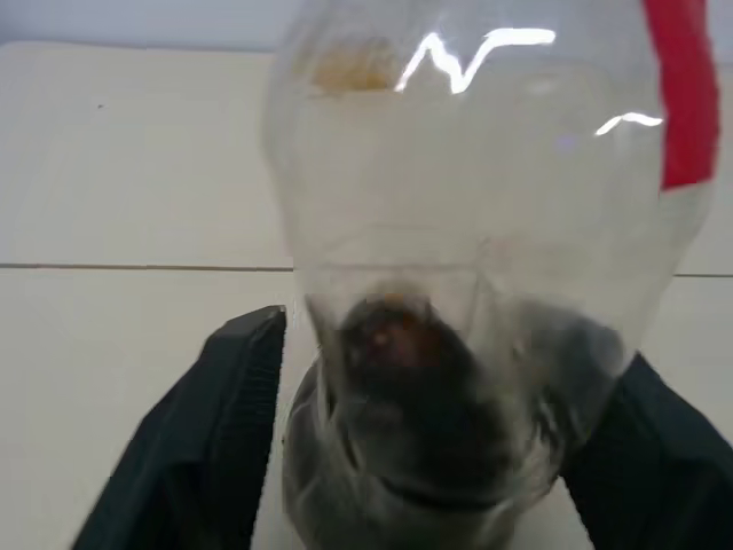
Which is further off, the surface at (x=284, y=513) or the surface at (x=251, y=340)? Use a full sentence.
For the surface at (x=284, y=513) versus the surface at (x=251, y=340), the deeper object is the surface at (x=284, y=513).
How far away does the surface at (x=227, y=427) sit from the point where this was shot (mm)? Tell me briefly.
The camera depth at the surface at (x=227, y=427) is 63 mm.
Need depth of the surface at (x=229, y=351) from the camera. Report lengths in mm. Tell me briefly.
The surface at (x=229, y=351) sits 74 mm from the camera.
What is the depth value of the surface at (x=687, y=427) (mm)? Use a full sentence.
The picture puts the surface at (x=687, y=427) at a depth of 64 mm.
Between the surface at (x=227, y=427) and the surface at (x=284, y=513), how far is it (mm)? Use a full sentence.
Between the surface at (x=284, y=513) and the surface at (x=227, y=427), the distance is 54 mm.
For this image, determine the depth of the surface at (x=254, y=335). Report lengths in mm. Use a full sentence.
From the viewpoint of this photo, the surface at (x=254, y=335) is 79 mm away.
Find the depth of the surface at (x=231, y=338). Report lengths in mm. Use a full sentence.
The surface at (x=231, y=338) appears at a camera distance of 78 mm.
